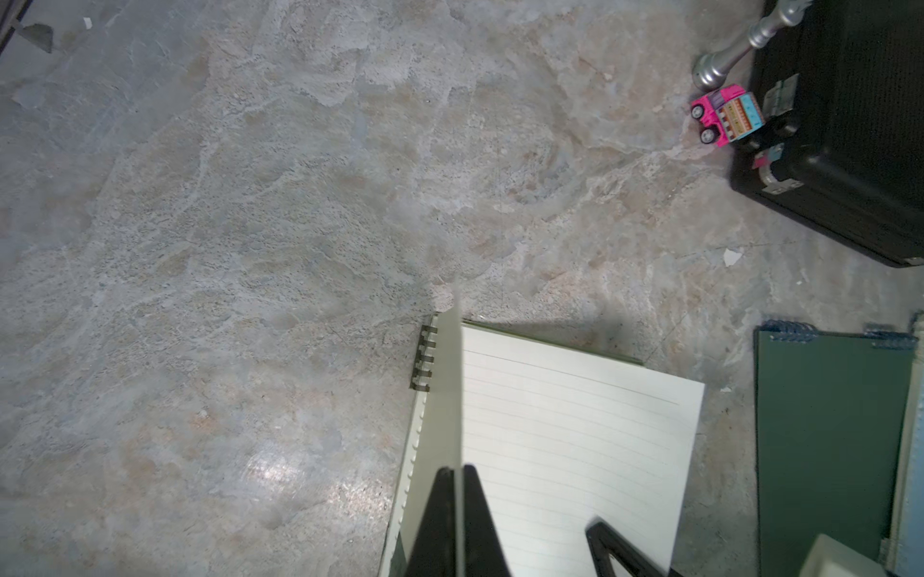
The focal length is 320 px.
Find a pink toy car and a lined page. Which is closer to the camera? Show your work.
Pink toy car: pixel (726, 111), depth ≈ 27.5 cm
Lined page: pixel (579, 425), depth ≈ 23.9 cm
Compare the depths: 23.9 < 27.5
Closer: lined page
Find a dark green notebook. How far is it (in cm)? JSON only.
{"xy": [832, 381], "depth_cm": 30.6}
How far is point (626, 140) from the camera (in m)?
0.287
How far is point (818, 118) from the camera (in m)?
0.249
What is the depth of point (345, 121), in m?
0.243
